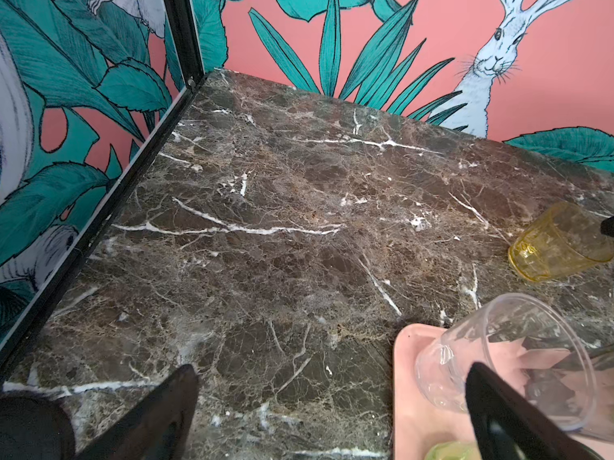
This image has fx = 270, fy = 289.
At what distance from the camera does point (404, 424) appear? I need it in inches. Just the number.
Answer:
10.8
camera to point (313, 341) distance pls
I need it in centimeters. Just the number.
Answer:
31.1
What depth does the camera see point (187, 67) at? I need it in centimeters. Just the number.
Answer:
53.9
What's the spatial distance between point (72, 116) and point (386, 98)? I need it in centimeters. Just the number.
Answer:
48.6
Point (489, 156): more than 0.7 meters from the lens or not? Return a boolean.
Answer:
false
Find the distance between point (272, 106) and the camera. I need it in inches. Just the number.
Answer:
19.7
